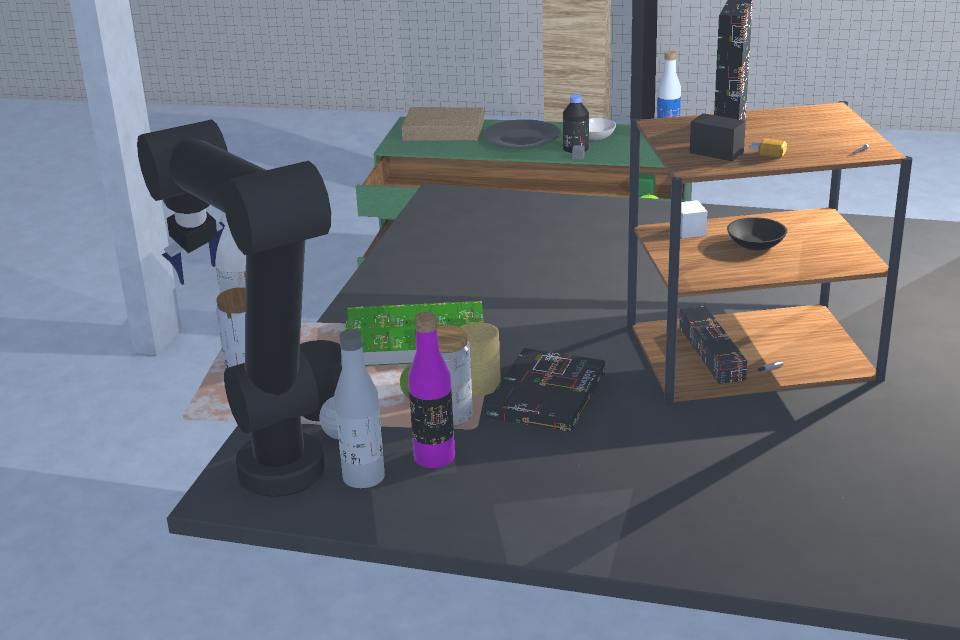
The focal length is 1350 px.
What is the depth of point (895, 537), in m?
1.76
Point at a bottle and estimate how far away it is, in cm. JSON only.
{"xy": [358, 417], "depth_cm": 184.3}
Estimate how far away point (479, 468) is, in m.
1.93
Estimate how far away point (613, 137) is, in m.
3.56
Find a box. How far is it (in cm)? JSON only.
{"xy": [545, 389], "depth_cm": 206.9}
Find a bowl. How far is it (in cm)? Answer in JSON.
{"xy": [756, 233], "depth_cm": 213.2}
